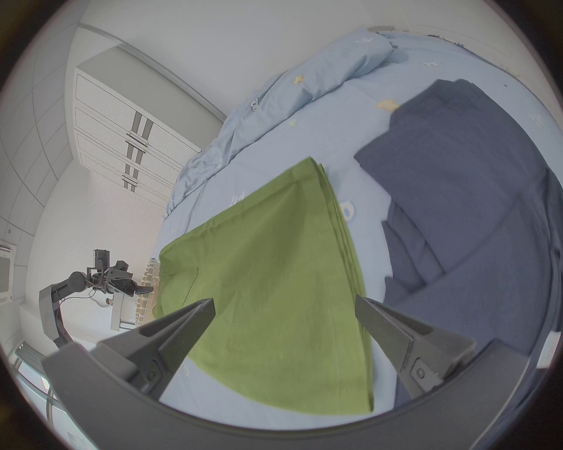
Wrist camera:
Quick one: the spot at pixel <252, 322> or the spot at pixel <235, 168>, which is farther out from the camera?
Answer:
The spot at pixel <235, 168>
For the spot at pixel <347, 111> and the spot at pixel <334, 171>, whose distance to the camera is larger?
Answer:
The spot at pixel <347, 111>
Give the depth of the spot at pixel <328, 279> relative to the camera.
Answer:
13.5 centimetres
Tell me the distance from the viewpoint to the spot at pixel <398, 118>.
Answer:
13.7 centimetres
